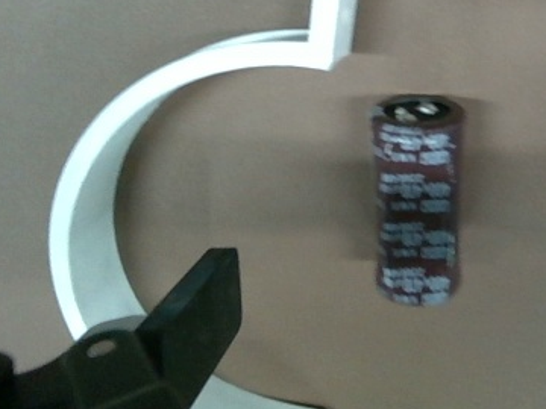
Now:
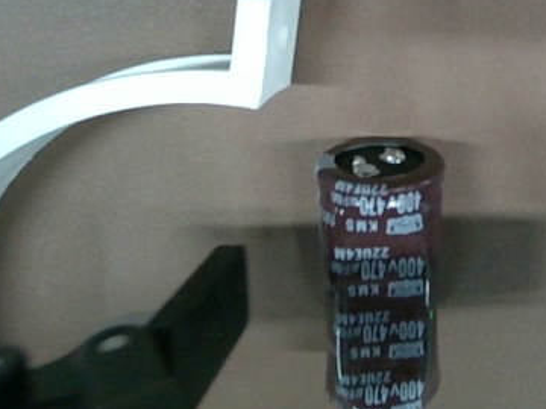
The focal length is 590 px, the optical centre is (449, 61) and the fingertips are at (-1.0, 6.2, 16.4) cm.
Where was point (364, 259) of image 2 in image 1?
[404, 182]
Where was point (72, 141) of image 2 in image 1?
[187, 93]
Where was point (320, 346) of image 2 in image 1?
[370, 255]
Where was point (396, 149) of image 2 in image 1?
[430, 103]
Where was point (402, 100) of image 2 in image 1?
[437, 66]
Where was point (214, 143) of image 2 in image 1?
[293, 96]
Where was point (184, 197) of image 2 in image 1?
[271, 135]
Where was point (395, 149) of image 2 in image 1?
[429, 103]
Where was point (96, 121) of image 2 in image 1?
[205, 80]
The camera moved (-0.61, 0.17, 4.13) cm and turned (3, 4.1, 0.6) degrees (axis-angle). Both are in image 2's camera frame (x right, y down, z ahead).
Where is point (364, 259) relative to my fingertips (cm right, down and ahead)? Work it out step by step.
Same point in image 1: (404, 182)
Lens distortion: small
With the camera's turn undone = (404, 182) rotated by (-3, -4.1, -0.6) degrees = (362, 216)
Disparity in y = 216 - 259 = -43 px
Pixels from centre = 216 - 61 = 155 px
Depth = (focal length * move down - pixels from centre * move ahead) / disparity = (590 * 0.17 - 155 * 4.13) / (-43) = (100.3 - 640.15) / (-43) = -539.85 / (-43) = 12.6 cm
Right of the camera = (x - centre x) * depth / focal length = (364 - 449) * 12.6 / 590 = -1.8 cm
Down from the camera = (y - centre y) * depth / focal length = (259 - 61) * 12.6 / 590 = 4.2 cm
From the fingertips = (right, down, depth) - fingertips = (-1.8, 4.2, 12.6) - (-1.0, 6.2, 16.4) = (-0.8, -2.0, -3.8) cm
Between the fingers? no
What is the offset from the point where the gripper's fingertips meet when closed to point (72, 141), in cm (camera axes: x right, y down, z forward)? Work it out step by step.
Same point in image 1: (187, 93)
Lens distortion: small
With the camera's turn undone = (187, 93) rotated by (-3, -4.1, -0.6) degrees = (134, 129)
Disparity in x = 134 - 72 = 62 px
Pixels from centre = 134 - 449 = -315 px
Depth = (focal length * move right - pixels from centre * move ahead) / disparity = (590 * (-0.61) - (-315) * 4.13) / 62 = (-359.9 - (-1300.95)) / 62 = 941.05 / 62 = 15.2 cm
Right of the camera = (x - centre x) * depth / focal length = (72 - 449) * 15.2 / 590 = -9.7 cm
Down from the camera = (y - centre y) * depth / focal length = (141 - 61) * 15.2 / 590 = 2.1 cm
From the fingertips = (right, down, depth) - fingertips = (-9.7, 2.1, 15.2) - (-1.0, 6.2, 16.4) = (-8.7, -4.1, -1.2) cm
Between the fingers? no
